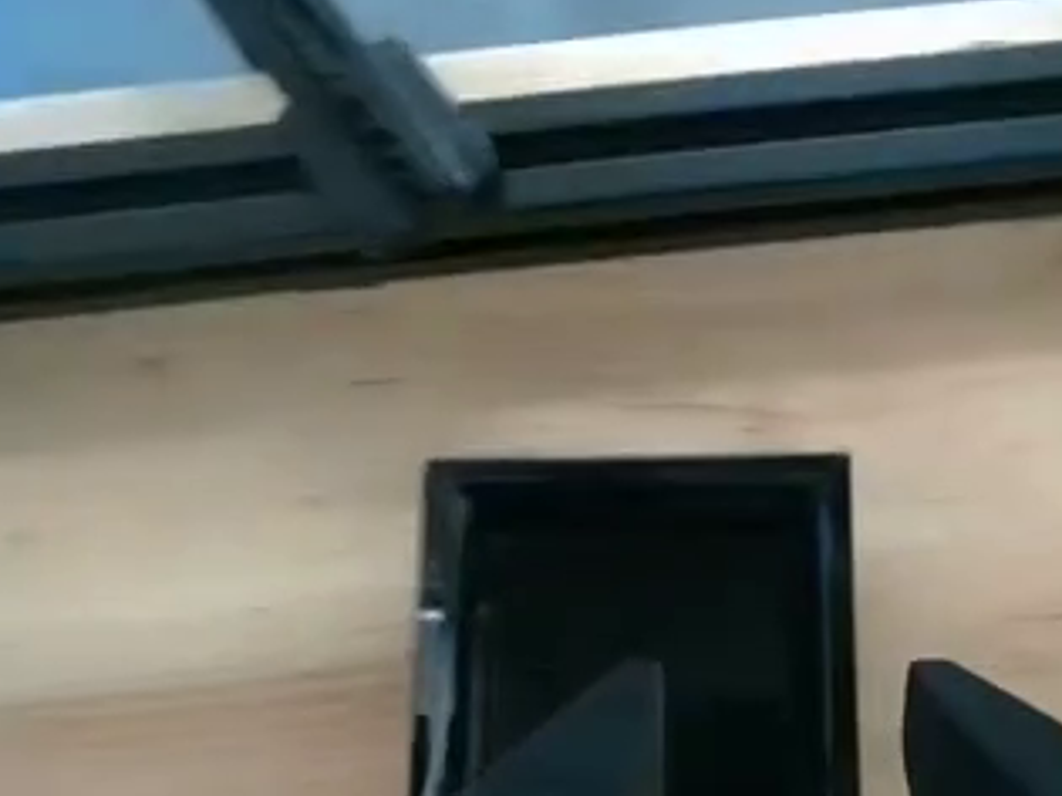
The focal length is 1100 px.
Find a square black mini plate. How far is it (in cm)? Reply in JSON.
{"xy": [645, 635], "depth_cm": 16.3}
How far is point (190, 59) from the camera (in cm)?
19.9
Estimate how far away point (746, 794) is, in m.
0.16
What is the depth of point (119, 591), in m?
0.18
